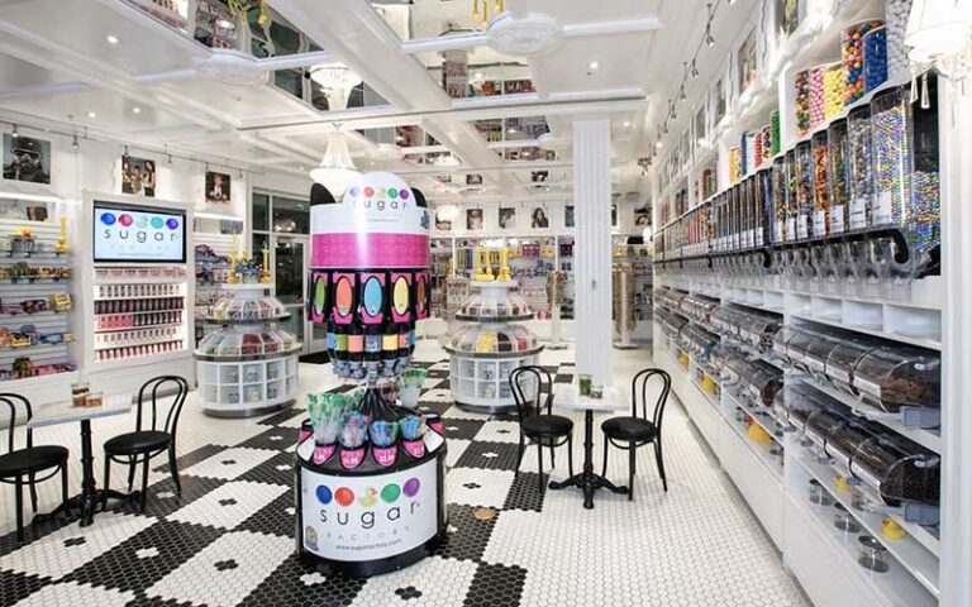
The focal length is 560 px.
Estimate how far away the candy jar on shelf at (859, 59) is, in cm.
237.7
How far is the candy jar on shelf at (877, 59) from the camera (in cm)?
220.7
